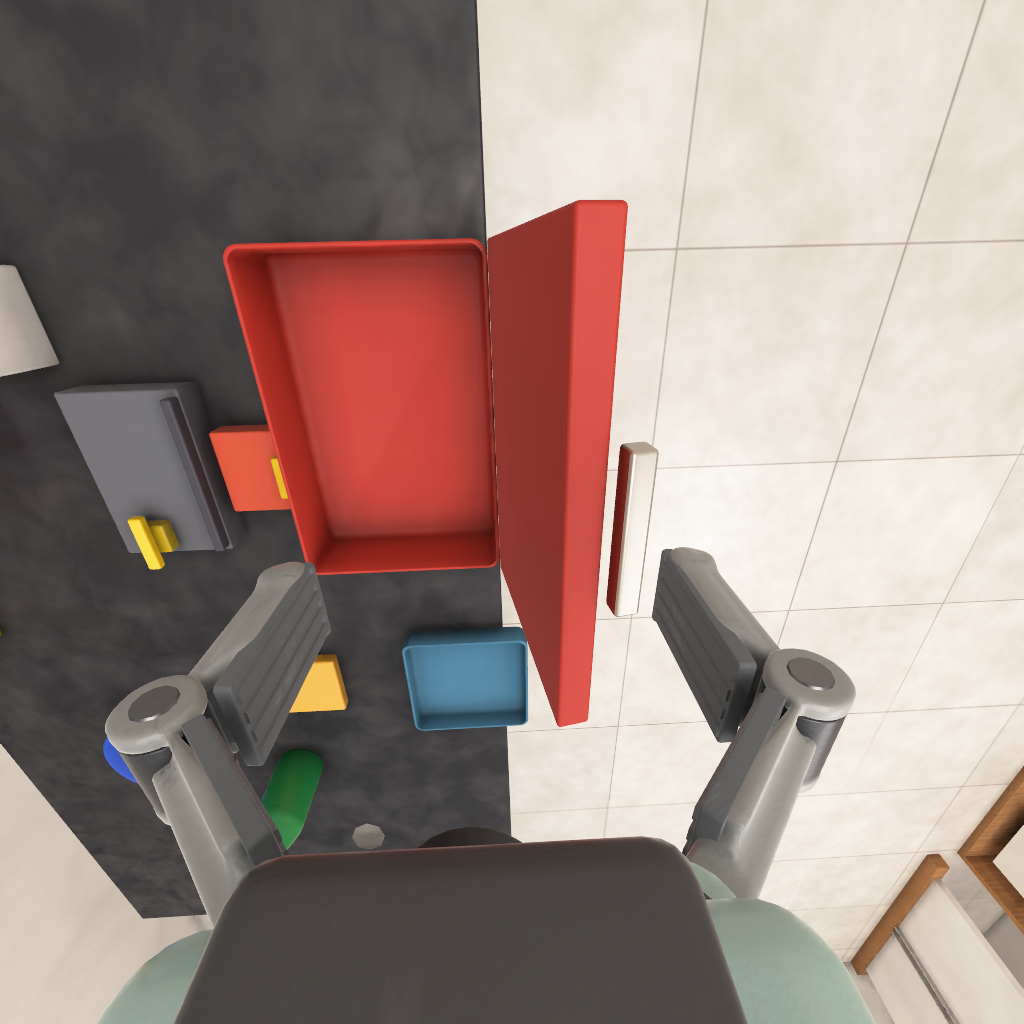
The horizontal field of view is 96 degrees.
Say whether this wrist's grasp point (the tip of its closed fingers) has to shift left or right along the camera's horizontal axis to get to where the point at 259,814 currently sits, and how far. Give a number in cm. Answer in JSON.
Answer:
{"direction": "left", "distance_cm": 3.1}

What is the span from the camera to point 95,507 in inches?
16.22

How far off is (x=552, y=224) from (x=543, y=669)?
0.220m

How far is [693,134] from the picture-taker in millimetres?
886

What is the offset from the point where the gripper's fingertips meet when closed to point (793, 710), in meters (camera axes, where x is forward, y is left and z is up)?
(-0.053, -0.056, -0.013)

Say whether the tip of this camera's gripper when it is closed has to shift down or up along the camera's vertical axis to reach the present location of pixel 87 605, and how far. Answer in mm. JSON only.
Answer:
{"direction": "down", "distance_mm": 71}

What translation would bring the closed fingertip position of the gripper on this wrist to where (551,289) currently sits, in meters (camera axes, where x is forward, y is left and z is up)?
(0.037, -0.021, 0.105)

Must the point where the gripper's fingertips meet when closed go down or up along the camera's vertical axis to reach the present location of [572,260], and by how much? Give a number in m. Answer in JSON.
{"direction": "up", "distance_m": 0.103}

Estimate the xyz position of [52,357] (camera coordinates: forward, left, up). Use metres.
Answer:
(0.349, 0.349, 0.117)

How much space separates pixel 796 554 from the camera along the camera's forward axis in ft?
4.429

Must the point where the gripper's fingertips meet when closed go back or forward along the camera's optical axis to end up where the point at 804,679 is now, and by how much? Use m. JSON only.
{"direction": "back", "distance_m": 0.049}

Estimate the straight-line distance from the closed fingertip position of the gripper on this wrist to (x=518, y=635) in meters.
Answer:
0.362

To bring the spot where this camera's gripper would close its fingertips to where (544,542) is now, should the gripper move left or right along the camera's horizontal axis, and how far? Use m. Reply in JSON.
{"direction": "right", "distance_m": 0.022}

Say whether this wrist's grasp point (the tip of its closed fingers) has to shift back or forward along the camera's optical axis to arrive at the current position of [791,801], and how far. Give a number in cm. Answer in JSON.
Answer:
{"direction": "back", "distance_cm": 6.0}

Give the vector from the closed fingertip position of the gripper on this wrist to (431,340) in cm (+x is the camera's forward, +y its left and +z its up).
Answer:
(22.3, 5.7, 15.6)

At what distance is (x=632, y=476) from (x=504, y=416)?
13.3cm

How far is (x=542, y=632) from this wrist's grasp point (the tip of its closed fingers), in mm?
133

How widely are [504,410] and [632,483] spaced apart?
13.3 centimetres

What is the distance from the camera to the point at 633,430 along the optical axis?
1.154 metres

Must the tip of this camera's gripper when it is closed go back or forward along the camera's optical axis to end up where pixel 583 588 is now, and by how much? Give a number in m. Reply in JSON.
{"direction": "forward", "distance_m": 0.075}
